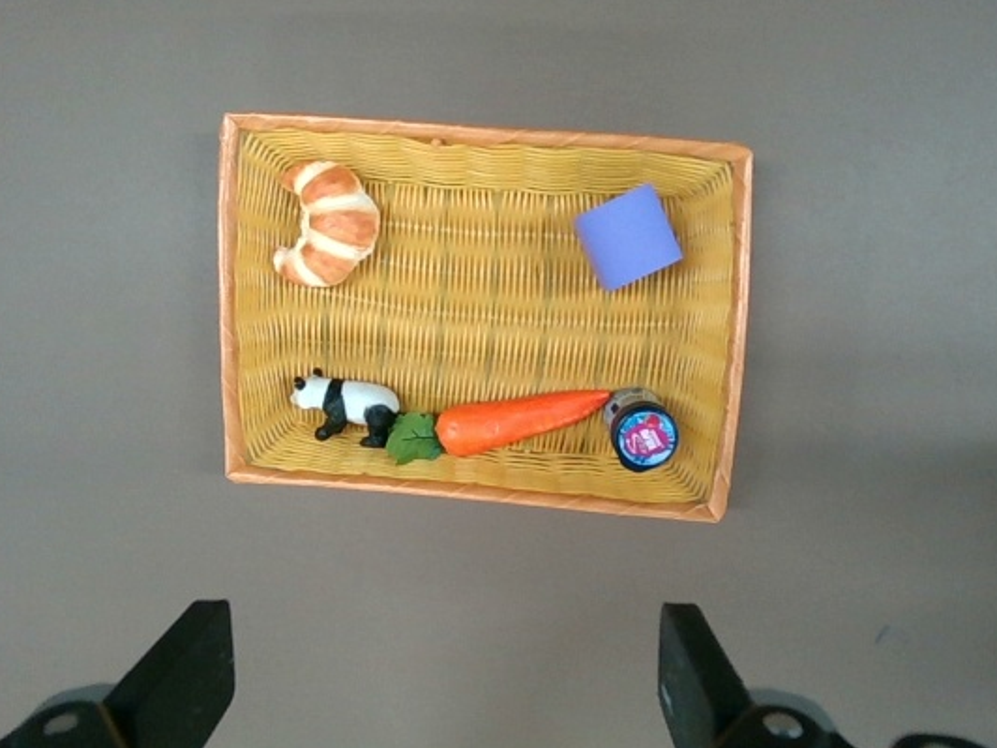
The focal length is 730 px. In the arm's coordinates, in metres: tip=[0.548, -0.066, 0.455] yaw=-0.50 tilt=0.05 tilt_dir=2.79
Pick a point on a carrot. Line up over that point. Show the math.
Carrot: at (478, 428)
Where the gripper would land: (509, 393)
Gap right in the image: about -0.024 m
Gap up in the image: about -0.025 m
Image right, in the arm's axes = (cos(yaw), sin(yaw)) = (cos(-0.50), sin(-0.50)) = (0.878, -0.479)
Image up, in the arm's axes = (-sin(yaw), cos(yaw)) = (0.479, 0.878)
Move = gap right * image right + gap up * image up = -0.024 * (0.878, -0.479) + (-0.025) * (0.479, 0.878) = (-0.033, -0.010) m
New position = tip + move = (0.548, -0.066) + (-0.033, -0.010) = (0.515, -0.076) m
Distance to move = sqrt((-0.033)^2 + (-0.010)^2) = 0.034 m
Lined up to begin with (within 0.02 m)? 0.034 >= 0.02, so no
